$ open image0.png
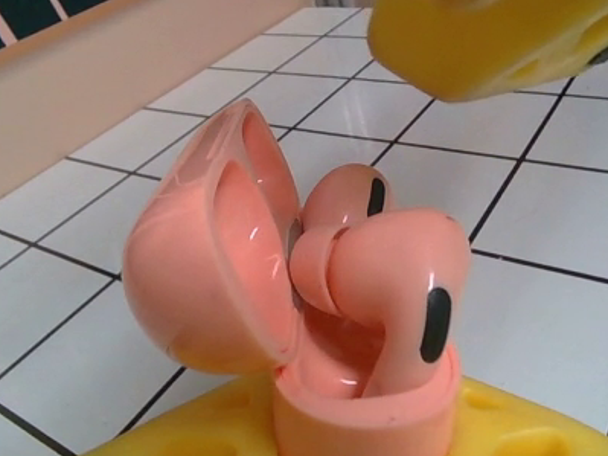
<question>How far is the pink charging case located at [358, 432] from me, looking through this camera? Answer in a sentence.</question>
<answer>The pink charging case located at [358, 432] is at a depth of 60 mm.</answer>
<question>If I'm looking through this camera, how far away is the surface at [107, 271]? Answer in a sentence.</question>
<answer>From where the picture was taken, the surface at [107, 271] is about 412 mm away.</answer>
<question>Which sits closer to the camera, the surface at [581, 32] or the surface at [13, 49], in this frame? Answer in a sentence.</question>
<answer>For the surface at [581, 32] versus the surface at [13, 49], closer to the camera is the surface at [581, 32].</answer>
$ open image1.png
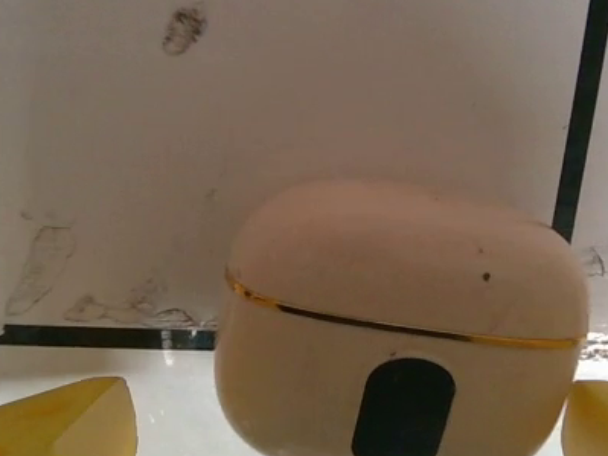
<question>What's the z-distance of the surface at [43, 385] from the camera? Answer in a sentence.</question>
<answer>From the lens, the surface at [43, 385] is about 108 mm away.</answer>
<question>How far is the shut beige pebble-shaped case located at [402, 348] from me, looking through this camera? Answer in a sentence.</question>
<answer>The distance between the lens and the shut beige pebble-shaped case located at [402, 348] is 75 mm.</answer>
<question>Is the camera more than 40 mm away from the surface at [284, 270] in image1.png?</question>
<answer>yes</answer>
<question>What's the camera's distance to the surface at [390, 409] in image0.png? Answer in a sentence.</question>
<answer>The photo places the surface at [390, 409] in image0.png at a depth of 62 mm.</answer>
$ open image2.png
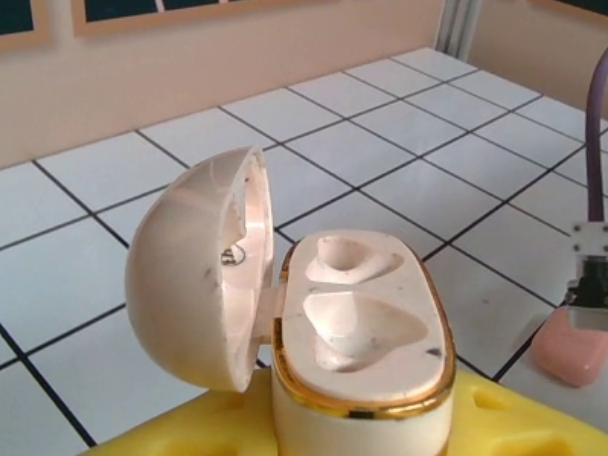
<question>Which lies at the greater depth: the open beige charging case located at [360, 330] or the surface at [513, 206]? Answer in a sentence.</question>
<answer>From the camera's viewpoint, the farther of the open beige charging case located at [360, 330] and the surface at [513, 206] is the surface at [513, 206].</answer>
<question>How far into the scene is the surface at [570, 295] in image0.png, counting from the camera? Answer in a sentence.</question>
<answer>Seen from the camera, the surface at [570, 295] in image0.png lies at a depth of 302 mm.</answer>
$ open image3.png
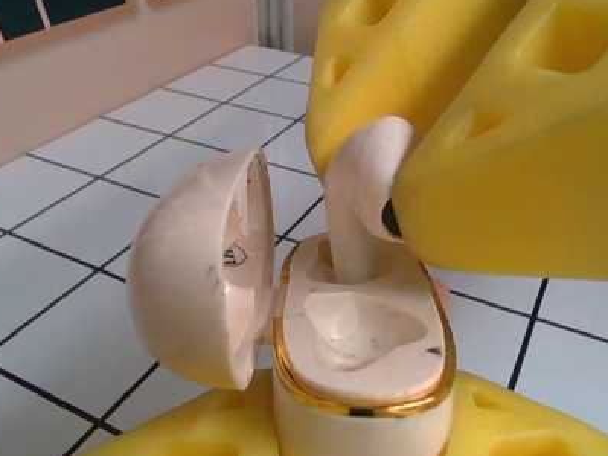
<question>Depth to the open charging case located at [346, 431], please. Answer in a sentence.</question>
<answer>From the viewpoint of this photo, the open charging case located at [346, 431] is 64 mm away.</answer>
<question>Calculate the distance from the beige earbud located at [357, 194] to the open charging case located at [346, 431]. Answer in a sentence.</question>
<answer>From the beige earbud located at [357, 194] to the open charging case located at [346, 431] it is 31 mm.</answer>
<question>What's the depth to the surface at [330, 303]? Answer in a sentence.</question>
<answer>The photo places the surface at [330, 303] at a depth of 81 mm.</answer>
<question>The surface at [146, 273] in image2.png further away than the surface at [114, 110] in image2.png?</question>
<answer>no</answer>
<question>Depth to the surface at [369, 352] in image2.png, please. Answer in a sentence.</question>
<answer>From the lens, the surface at [369, 352] in image2.png is about 78 mm away.</answer>
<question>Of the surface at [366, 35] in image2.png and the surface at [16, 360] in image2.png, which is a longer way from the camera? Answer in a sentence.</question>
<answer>Of the surface at [366, 35] in image2.png and the surface at [16, 360] in image2.png, the camera is farther from the surface at [366, 35] in image2.png.</answer>
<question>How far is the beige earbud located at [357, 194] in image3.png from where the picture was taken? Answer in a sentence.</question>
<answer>The beige earbud located at [357, 194] in image3.png lies at roughly 80 mm from the camera.</answer>
